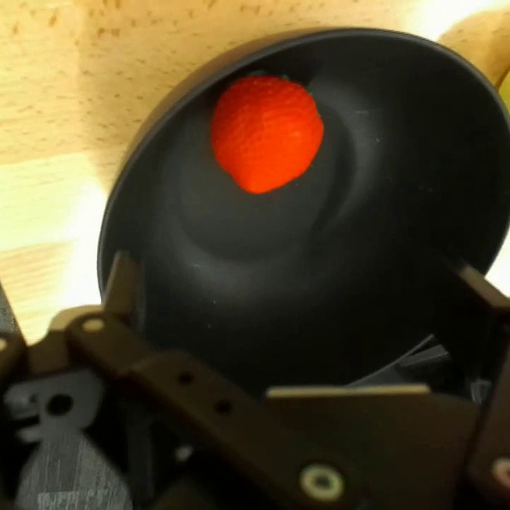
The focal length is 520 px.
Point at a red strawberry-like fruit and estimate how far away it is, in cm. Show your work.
Position in the image: (266, 135)
Edge pixels: (239, 79), (290, 181)
Span in pixels = sqrt((290 - 239)**2 + (181 - 79)**2) = 114 px
Actual span ~ 4.4 cm
Depth = focal length * actual span / span in pixels = 520 * 4.4 / 114 = 20.1 cm
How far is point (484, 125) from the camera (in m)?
0.194
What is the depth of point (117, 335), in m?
0.108
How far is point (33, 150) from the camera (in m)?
0.224
